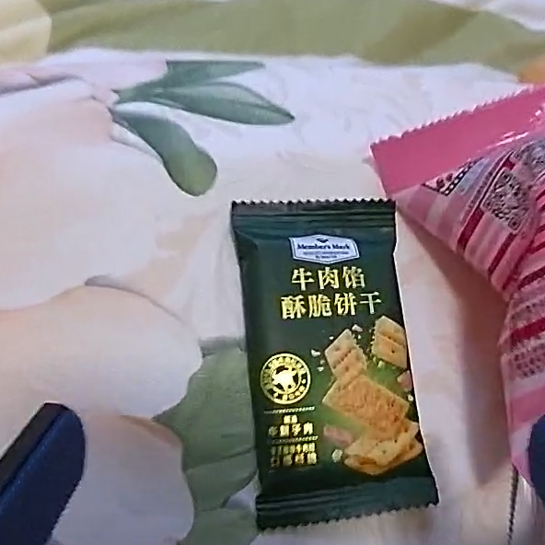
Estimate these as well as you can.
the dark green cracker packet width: 47 mm
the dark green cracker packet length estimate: 97 mm
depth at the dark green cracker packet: 153 mm
